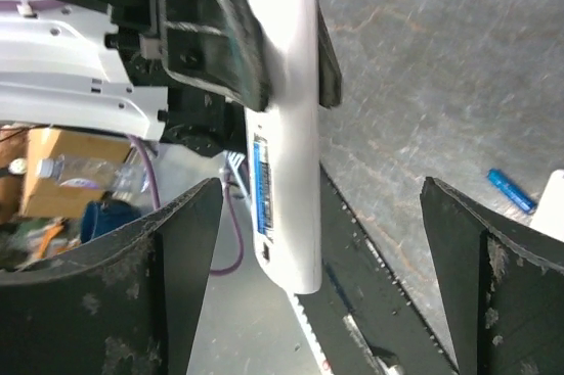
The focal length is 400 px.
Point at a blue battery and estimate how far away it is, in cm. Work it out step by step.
Pixel: (496, 177)
Endpoints: (489, 171), (533, 210)
Span in pixels = √((533 - 489)² + (210 - 171)²) = 59 px
Actual span ≈ 4.2 cm
Distance from the camera = focal length · actual span / span in pixels = 400 · 4.2 / 59 = 28.5 cm
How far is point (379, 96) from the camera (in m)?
0.42
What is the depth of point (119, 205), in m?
0.74
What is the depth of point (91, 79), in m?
0.38
